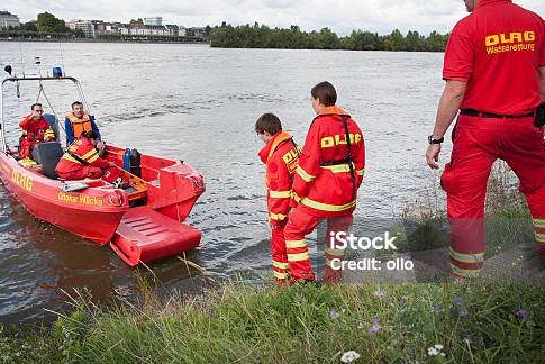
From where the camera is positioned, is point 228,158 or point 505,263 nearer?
point 505,263

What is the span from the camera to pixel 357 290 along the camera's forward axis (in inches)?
124

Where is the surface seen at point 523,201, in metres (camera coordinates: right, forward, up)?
(2.89, 5.71, -0.23)

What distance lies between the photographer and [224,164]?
11.0m

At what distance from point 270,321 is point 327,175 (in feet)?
3.92

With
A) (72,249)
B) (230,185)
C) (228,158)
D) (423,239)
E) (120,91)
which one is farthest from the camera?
(120,91)

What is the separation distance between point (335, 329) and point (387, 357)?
360mm

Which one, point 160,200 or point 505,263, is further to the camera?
point 160,200

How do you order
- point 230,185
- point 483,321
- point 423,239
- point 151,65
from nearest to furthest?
point 483,321
point 423,239
point 230,185
point 151,65

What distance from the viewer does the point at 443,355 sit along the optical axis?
5.89 ft

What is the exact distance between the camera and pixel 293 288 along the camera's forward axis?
128 inches

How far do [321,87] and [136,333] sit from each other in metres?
2.15

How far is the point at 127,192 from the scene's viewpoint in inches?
273

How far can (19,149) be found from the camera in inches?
334

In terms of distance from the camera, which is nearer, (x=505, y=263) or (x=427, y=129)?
(x=505, y=263)

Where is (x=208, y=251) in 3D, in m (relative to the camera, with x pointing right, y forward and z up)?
(-0.87, 6.57, -0.94)

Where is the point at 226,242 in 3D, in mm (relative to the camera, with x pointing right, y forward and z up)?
(-655, 6855, -850)

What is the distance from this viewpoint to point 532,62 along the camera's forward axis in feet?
10.0

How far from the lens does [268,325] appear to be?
2.82 meters

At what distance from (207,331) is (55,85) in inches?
1125

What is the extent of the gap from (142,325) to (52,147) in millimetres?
5102

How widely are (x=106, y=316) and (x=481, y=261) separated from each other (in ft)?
8.88

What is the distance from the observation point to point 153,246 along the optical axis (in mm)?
5836
